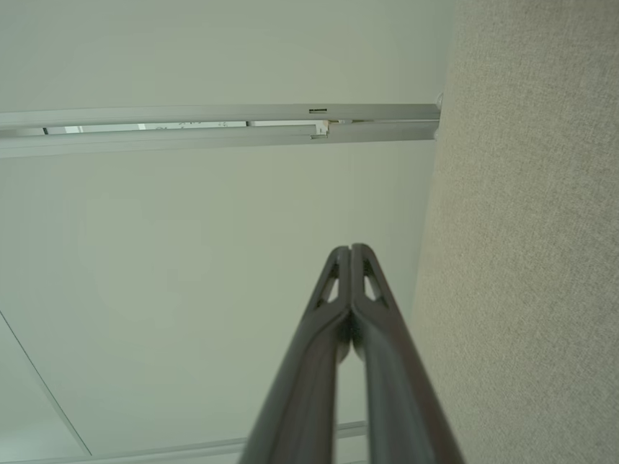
- What distance separates the spot at pixel (42, 265) from the camera?
- Somewhere near 69 centimeters.
- In three-dimensional space, how far apart are the pale wall panel at (166, 257) and the spot at pixel (609, 388)?
- About 68 centimeters apart.
- Find the distance between the pale wall panel at (166, 257) and the camera.
- Looks like 69 centimeters.
- How much distance separates the camera from the spot at pixel (107, 416)?
- Around 88 centimeters.
- Depth estimate for the spot at pixel (597, 301), please.
- The depth is 18 centimeters.
- The spot at pixel (609, 388) vs the spot at pixel (281, 199), which is nearer the lens?
- It looks like the spot at pixel (609, 388) is nearer.
- please estimate depth for the spot at pixel (143, 32)
- 55 centimeters or so.
- What's the 3D distance the spot at pixel (597, 301) to the spot at pixel (143, 32)?
- 65 centimeters
